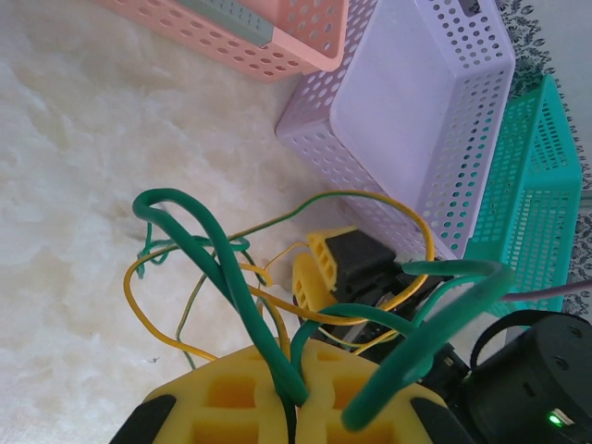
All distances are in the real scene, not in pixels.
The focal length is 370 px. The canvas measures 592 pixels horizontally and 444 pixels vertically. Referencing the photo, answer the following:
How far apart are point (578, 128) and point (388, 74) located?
43.9 cm

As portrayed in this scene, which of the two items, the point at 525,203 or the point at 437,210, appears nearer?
the point at 437,210

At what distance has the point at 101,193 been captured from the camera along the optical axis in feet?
0.79

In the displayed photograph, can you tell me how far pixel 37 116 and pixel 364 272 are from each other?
0.761ft

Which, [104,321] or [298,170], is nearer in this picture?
[104,321]

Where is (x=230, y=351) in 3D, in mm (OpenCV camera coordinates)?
(-50, 106, 305)

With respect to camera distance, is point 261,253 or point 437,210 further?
point 437,210

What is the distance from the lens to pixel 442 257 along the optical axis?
387 mm

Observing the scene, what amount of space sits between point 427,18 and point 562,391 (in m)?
0.50

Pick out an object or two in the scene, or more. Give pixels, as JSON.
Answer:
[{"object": "green cable", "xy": [229, 278]}, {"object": "yellow cable", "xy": [131, 299]}]

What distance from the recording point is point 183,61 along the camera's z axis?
278 millimetres

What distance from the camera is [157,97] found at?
0.871ft

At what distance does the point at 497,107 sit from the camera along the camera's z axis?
48.1 centimetres

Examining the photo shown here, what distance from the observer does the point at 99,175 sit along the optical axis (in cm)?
24.0

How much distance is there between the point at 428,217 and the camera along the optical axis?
1.516ft

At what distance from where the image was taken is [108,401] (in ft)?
0.80

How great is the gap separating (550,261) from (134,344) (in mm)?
660

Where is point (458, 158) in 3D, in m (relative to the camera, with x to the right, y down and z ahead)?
(0.223, -0.088, 0.480)
